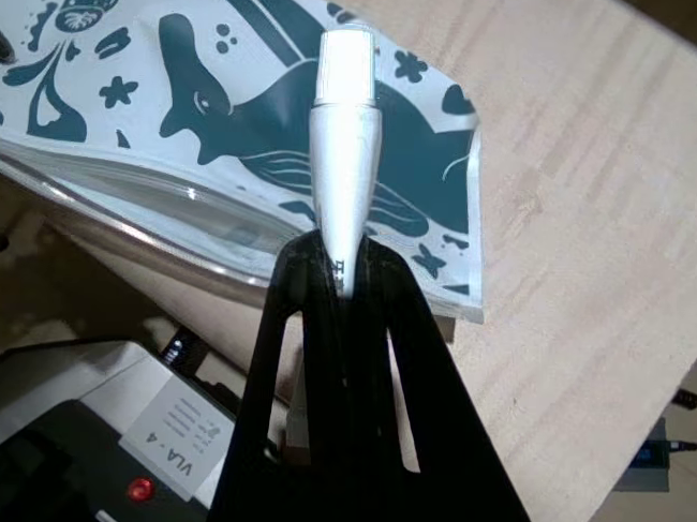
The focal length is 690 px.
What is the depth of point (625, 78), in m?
0.28
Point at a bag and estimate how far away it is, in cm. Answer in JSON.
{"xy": [192, 95], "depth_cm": 22.2}
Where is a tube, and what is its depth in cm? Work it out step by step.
Location: (345, 129)
Opposite edges: (345, 28), (345, 296)
Size in pixels = 296 - 28 = 268 px
Physical size ~ 4.5 cm
Depth = focal length * physical size / size in pixels = 690 * 4.5 / 268 = 11.6 cm
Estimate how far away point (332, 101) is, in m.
0.11
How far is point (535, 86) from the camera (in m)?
0.28
